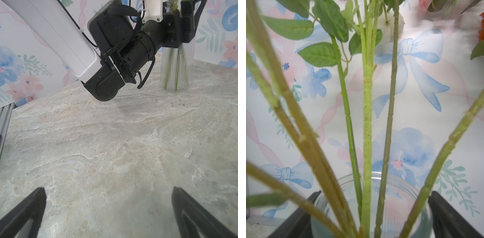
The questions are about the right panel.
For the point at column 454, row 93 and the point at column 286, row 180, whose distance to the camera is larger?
the point at column 286, row 180
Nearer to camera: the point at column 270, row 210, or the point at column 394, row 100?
the point at column 394, row 100
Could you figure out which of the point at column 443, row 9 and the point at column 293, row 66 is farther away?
the point at column 293, row 66
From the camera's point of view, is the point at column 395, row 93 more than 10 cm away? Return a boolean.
true
